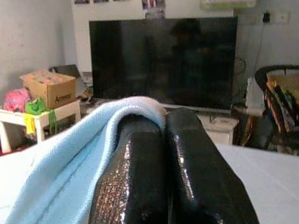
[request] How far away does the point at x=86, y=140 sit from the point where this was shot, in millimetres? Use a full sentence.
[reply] In camera coordinates, the point at x=86, y=140 has a depth of 96 millimetres.
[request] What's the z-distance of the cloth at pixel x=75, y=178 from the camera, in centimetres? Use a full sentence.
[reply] Along the camera's viewing axis, the cloth at pixel x=75, y=178 is 9.3 centimetres out.
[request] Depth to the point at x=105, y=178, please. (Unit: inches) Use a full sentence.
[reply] Looking through the camera, the point at x=105, y=178 is about 2.5 inches away.
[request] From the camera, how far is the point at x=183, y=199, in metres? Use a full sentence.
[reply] From the lens, the point at x=183, y=199 is about 0.061 metres away.
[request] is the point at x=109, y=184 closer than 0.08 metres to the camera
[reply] yes
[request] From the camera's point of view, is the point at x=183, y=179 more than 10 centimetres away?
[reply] no
